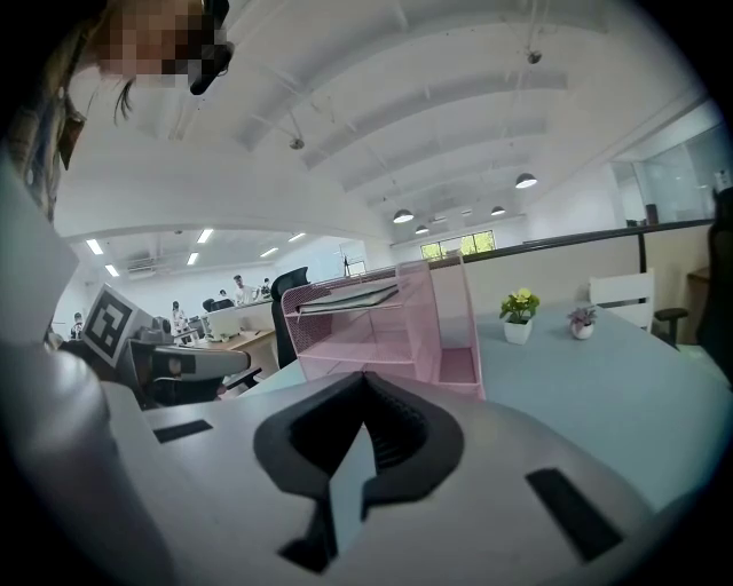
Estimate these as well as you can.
From where the camera stands, is point (423, 210) or point (395, 192) closer? Return JSON.
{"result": "point (395, 192)"}
From where the camera stands, is point (329, 235) or the notebook near (353, 298) closer? Return JSON.
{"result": "notebook near (353, 298)"}
From where the camera stands, is point (499, 353) or point (225, 366) closer? Return JSON.
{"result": "point (225, 366)"}
From where the camera stands, is point (239, 155) or point (343, 195) closer? Return JSON.
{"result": "point (239, 155)"}
